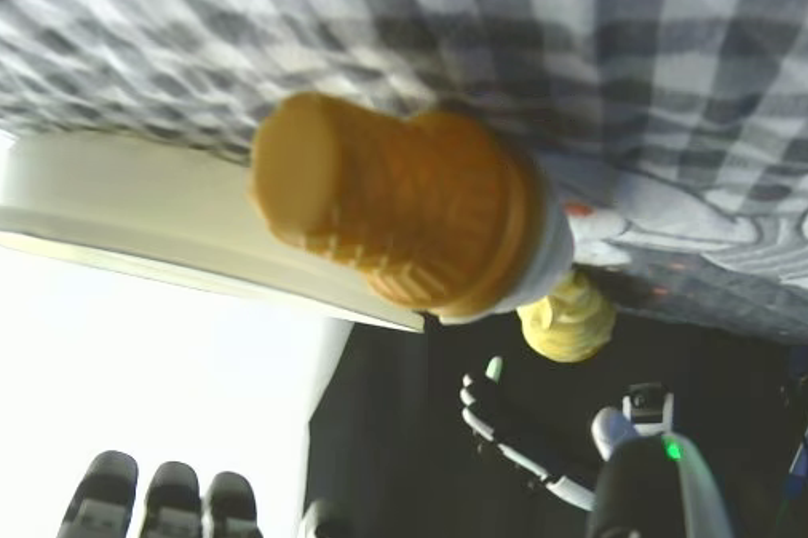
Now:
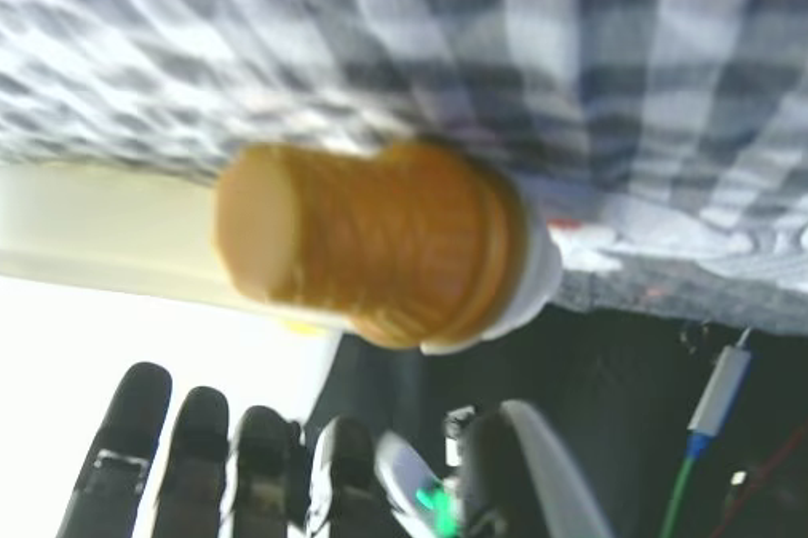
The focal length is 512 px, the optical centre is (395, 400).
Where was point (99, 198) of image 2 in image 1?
[128, 167]
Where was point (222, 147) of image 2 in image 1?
[253, 115]
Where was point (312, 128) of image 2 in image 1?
[342, 93]
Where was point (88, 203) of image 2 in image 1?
[117, 171]
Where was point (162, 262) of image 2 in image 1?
[185, 230]
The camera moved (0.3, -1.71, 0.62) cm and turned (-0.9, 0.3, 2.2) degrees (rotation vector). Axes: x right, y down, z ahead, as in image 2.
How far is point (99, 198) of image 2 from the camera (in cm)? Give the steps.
In image 1: (128, 167)
Lens distortion: too large to triangulate
Depth ≈ 23.1 cm
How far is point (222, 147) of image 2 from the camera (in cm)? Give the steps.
In image 1: (253, 115)
Lens distortion: small
With the camera's turn undone = (253, 115) rotated by (0.9, -0.3, -2.2) degrees = (238, 110)
Disparity in y = 110 - 147 = -37 px
Pixels from centre = 110 - 400 = -290 px
Depth = (focal length * move down - pixels from centre * move ahead) / disparity = (512 * (-1.71) - (-290) * 0.62) / (-37) = (-875.52 - (-179.8)) / (-37) = -695.72 / (-37) = 18.8 cm
